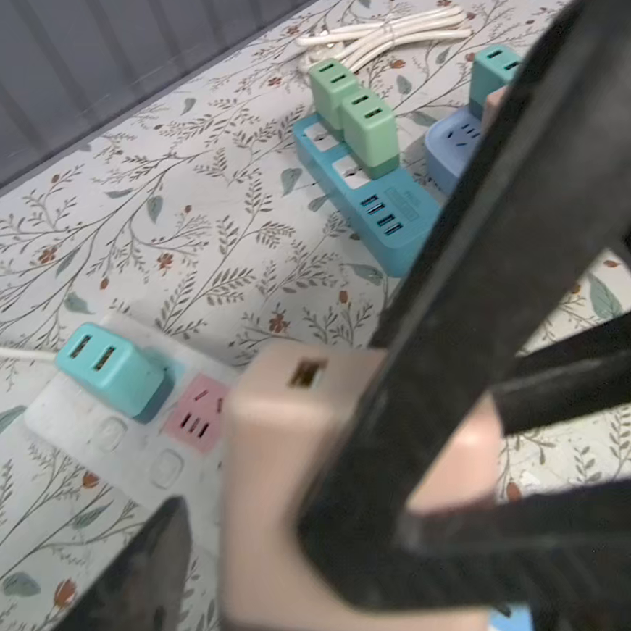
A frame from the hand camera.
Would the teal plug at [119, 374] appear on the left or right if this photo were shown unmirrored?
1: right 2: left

2

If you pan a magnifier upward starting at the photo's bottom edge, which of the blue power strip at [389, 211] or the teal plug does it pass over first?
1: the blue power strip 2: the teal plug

2

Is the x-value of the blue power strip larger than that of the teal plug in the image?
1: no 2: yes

2

